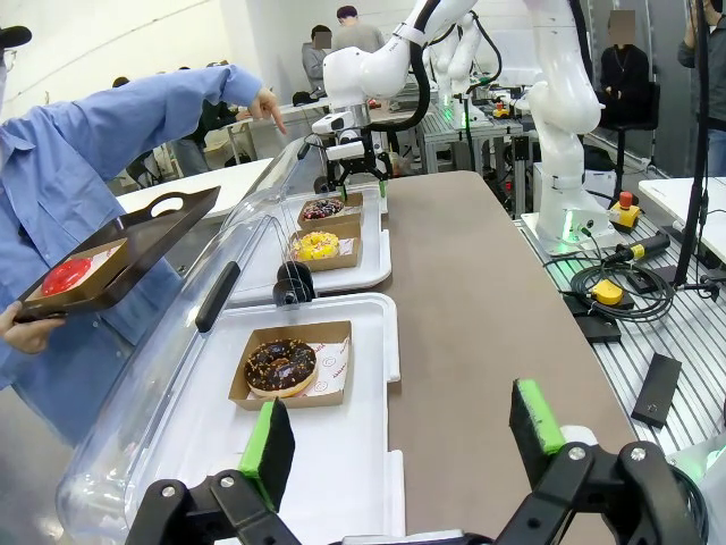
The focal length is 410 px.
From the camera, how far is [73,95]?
11.780ft

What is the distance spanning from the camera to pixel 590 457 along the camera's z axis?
0.272 ft

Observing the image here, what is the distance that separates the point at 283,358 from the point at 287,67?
4003mm

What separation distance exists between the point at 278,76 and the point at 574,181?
369.9 centimetres

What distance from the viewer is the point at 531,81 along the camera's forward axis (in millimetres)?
2174

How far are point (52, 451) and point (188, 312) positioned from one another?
186.9 centimetres

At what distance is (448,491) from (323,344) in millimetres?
262

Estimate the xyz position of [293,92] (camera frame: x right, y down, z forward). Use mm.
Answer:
(-709, -1906, 3893)

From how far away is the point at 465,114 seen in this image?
220.1cm

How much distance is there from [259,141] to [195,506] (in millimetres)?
3922

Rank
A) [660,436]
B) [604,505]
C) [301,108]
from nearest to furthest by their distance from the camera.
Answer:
[604,505] → [660,436] → [301,108]

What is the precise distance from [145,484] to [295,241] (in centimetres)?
53.1

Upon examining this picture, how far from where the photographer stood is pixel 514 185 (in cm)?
257.2

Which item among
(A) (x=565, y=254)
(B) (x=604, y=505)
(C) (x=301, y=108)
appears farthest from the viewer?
(C) (x=301, y=108)

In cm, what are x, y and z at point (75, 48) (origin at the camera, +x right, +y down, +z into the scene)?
(-324.4, -260.2, 330.0)

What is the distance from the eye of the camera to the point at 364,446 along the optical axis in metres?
0.406

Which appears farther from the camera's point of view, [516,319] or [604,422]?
[516,319]

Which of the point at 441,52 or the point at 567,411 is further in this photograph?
the point at 441,52

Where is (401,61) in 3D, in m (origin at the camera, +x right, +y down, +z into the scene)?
(0.075, -0.420, 0.722)

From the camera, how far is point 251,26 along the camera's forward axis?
3.379m

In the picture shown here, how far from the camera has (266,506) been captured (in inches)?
3.23

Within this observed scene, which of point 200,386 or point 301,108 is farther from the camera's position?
point 301,108

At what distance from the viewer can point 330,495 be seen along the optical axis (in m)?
0.361
